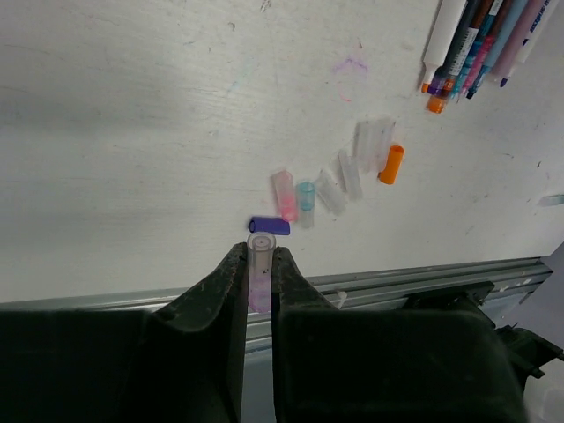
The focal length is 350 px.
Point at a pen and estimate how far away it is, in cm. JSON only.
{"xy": [506, 30], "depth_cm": 23.5}
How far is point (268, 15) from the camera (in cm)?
17.5
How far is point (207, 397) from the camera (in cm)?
6.8
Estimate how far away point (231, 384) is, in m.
0.091
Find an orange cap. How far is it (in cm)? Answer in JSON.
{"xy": [389, 175], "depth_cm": 27.8}
